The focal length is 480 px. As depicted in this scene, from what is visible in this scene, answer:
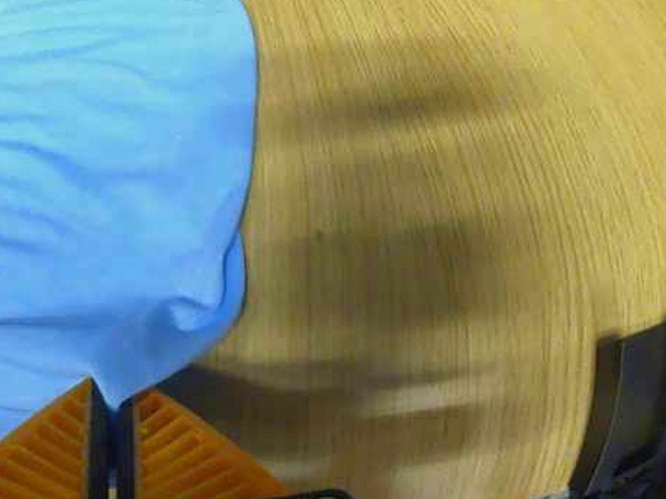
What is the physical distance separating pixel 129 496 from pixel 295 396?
8.1 centimetres

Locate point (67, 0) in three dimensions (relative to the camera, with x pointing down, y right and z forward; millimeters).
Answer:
(-189, -159, 229)

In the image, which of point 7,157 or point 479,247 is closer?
point 479,247

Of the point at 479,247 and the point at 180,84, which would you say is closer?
the point at 479,247

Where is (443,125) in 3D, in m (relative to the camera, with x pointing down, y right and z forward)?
(-0.053, 0.049, 0.184)

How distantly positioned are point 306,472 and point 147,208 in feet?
0.439

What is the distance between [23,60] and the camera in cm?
21.4

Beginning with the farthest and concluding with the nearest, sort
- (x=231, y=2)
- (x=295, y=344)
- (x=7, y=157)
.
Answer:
1. (x=231, y=2)
2. (x=7, y=157)
3. (x=295, y=344)

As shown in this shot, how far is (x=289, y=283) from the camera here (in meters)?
0.170

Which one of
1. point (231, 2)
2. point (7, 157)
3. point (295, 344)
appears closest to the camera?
point (295, 344)

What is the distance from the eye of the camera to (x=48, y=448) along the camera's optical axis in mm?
89

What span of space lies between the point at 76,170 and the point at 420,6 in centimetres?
19.4

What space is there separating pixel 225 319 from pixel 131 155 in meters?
0.095

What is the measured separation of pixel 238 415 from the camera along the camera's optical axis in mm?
156

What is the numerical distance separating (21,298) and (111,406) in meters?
0.090

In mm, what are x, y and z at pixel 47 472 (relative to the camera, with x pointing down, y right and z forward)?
(60, -55, 81)

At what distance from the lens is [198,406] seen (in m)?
0.158

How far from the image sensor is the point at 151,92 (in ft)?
0.651

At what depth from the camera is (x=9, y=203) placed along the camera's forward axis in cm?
18.1

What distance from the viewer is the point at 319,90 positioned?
19.4cm

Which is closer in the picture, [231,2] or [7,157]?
[7,157]

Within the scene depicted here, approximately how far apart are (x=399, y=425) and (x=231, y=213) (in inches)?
4.33

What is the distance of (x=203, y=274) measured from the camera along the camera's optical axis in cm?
16.9
